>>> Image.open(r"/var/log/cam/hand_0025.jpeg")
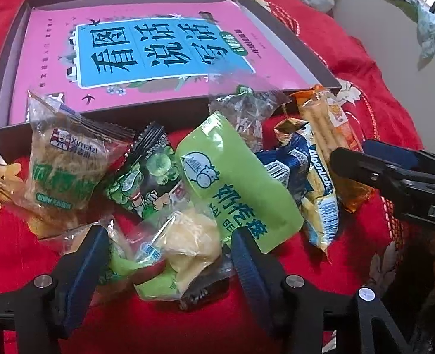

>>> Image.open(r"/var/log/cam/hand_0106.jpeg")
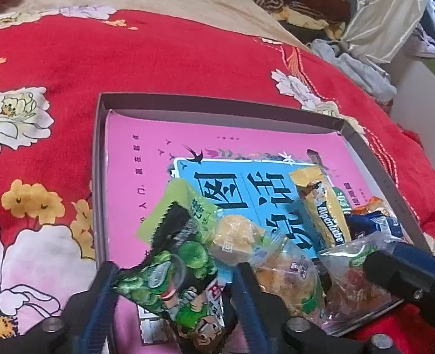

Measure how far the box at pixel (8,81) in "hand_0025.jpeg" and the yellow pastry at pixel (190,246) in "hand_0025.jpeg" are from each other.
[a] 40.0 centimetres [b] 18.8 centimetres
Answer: b
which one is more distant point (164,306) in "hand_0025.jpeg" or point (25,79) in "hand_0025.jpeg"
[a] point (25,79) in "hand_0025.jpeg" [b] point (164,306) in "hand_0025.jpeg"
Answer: a
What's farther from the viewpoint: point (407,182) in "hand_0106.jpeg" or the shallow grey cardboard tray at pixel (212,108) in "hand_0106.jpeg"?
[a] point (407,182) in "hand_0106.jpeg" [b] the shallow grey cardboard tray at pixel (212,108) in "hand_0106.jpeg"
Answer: a
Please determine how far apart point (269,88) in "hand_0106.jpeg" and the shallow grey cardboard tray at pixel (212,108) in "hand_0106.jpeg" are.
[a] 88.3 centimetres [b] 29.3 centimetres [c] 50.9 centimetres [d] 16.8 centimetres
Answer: d
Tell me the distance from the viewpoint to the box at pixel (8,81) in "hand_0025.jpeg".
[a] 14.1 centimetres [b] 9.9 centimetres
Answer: a
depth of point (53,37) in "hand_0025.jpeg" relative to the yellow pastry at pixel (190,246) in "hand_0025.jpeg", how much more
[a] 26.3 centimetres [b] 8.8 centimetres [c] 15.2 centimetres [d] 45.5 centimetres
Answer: b
